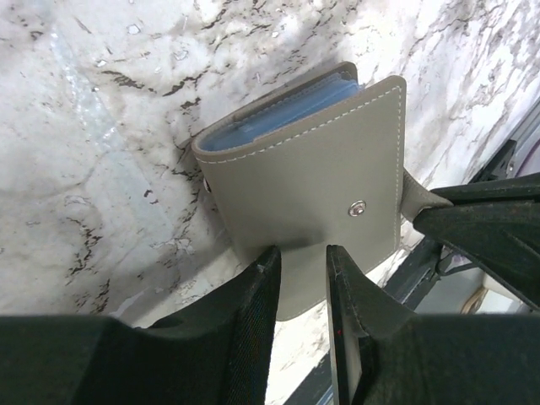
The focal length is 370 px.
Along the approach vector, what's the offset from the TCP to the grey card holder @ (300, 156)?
Still 0.3 in.

